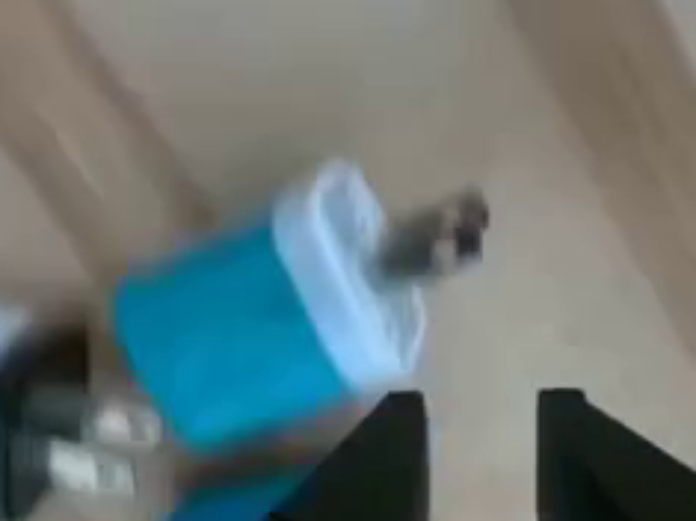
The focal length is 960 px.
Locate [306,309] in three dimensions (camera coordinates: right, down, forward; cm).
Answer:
(-0.5, 0.6, 12.5)

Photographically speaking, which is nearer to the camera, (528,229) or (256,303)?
(256,303)

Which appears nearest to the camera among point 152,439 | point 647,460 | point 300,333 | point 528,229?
point 647,460

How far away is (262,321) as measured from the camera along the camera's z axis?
5.00 inches

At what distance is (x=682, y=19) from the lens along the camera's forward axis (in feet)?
0.433

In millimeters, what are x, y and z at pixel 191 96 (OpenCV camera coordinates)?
(-24, -25, 149)

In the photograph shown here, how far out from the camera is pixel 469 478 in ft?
0.545

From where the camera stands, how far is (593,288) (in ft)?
0.490

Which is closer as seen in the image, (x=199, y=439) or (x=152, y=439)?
(x=199, y=439)

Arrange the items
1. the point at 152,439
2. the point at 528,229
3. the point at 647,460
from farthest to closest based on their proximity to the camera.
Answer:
the point at 152,439
the point at 528,229
the point at 647,460

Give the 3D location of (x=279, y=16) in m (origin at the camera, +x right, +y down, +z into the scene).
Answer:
(-0.010, -0.035, 0.142)

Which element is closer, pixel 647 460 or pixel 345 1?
pixel 647 460

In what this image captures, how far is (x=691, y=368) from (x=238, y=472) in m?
0.080

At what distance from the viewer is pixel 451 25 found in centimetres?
13.8

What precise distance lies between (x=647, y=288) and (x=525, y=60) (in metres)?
0.040

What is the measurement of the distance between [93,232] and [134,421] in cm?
3.3

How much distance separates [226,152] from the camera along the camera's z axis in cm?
15.1

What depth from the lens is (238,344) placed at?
12.9 cm

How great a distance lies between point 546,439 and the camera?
95 mm

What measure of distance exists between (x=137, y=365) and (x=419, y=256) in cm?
4.2

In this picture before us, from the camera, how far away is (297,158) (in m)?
0.150

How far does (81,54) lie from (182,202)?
2.7 centimetres

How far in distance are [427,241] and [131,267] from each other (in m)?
0.053
